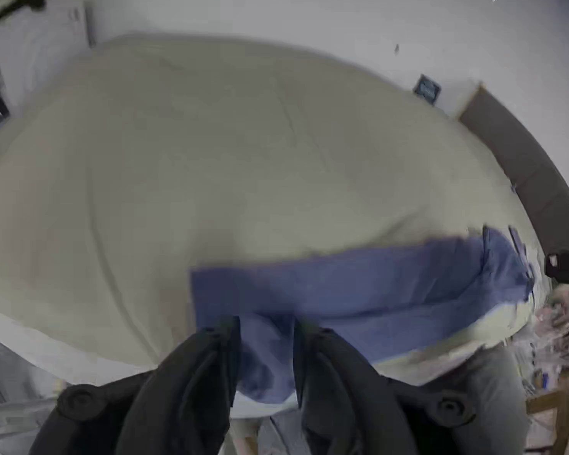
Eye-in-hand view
Between the surface at (x=276, y=189) and the surface at (x=308, y=120), the distance is 7.2 inches.
Between the surface at (x=161, y=247) and the surface at (x=448, y=205), the distance is 19.9 inches.
Between the surface at (x=131, y=346) and the surface at (x=387, y=186), the distance is 15.5 inches.
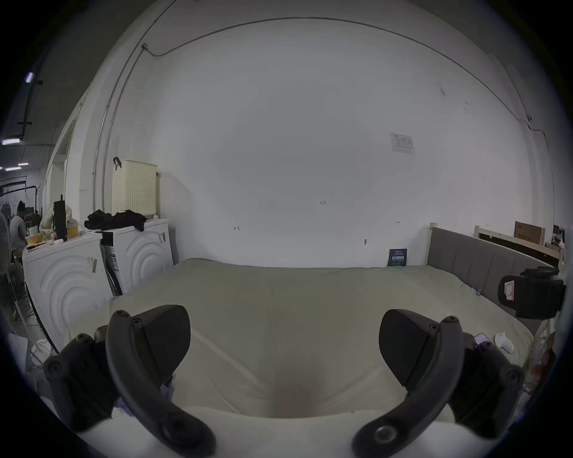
Between the surface at (x=269, y=272) and the surface at (x=266, y=228), the distance is 13.0 inches.
Between the surface at (x=196, y=358) and the surface at (x=197, y=267), the distance is 31.7 inches.
Between the surface at (x=179, y=264) and the surface at (x=401, y=247), the distance is 67.9 inches.
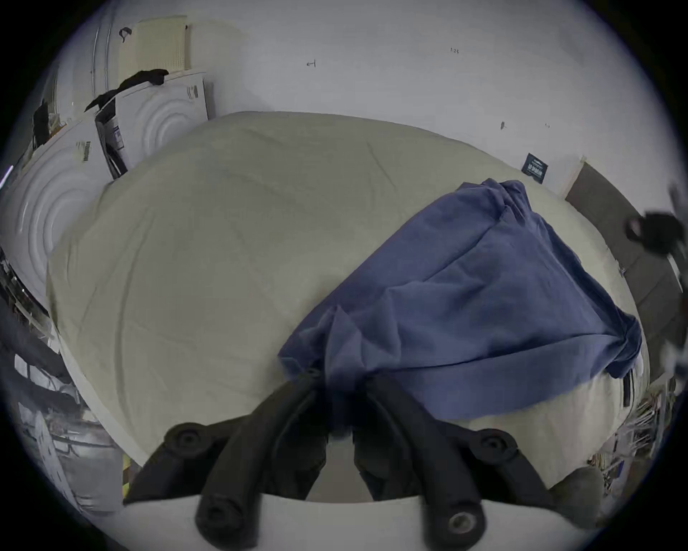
Between the surface at (x=229, y=389) and the surface at (x=507, y=298), the distance is 9.5 inches.
Between the surface at (x=292, y=104) and the surface at (x=350, y=201), the distance is 39.0 inches.
Between the surface at (x=495, y=261) and the surface at (x=188, y=317), the distance is 11.8 inches.
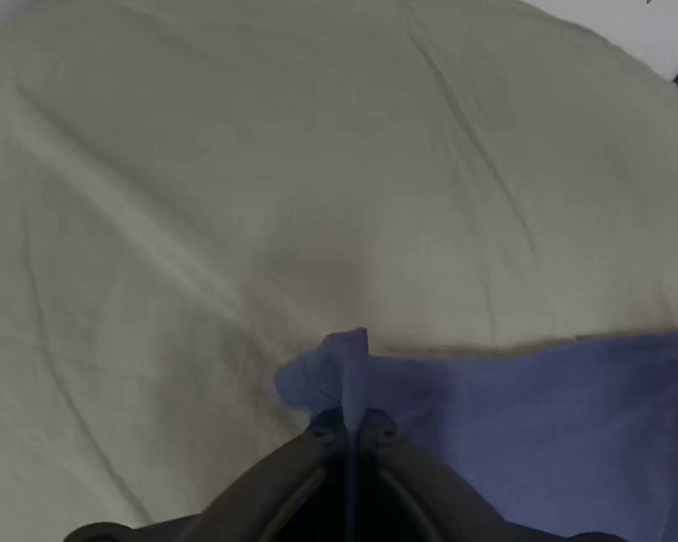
Between the surface at (x=229, y=323) and the surface at (x=381, y=397), the distance is 2.6 inches.
Between the surface at (x=136, y=141) and the surface at (x=231, y=442), the distance is 7.1 inches.
Between the surface at (x=164, y=408) and the surface at (x=647, y=410), the distance is 9.0 inches.
